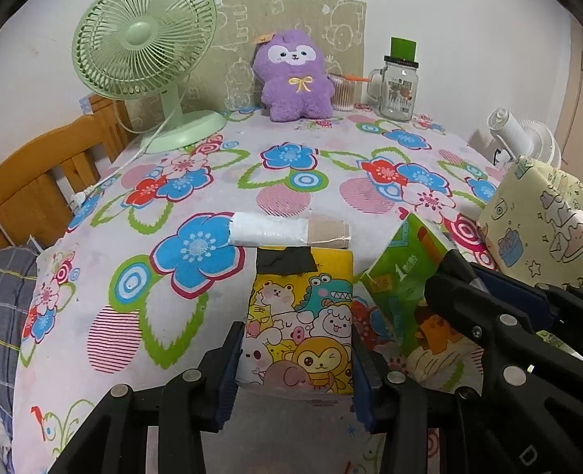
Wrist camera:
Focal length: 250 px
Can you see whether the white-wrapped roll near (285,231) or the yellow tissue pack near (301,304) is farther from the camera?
The white-wrapped roll.
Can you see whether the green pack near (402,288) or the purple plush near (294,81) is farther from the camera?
The purple plush.
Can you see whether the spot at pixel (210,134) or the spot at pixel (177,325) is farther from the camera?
The spot at pixel (210,134).
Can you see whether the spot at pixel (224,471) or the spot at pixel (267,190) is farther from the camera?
The spot at pixel (267,190).
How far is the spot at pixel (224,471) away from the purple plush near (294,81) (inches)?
19.9 inches.
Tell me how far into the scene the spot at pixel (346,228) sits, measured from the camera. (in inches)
7.7 inches.
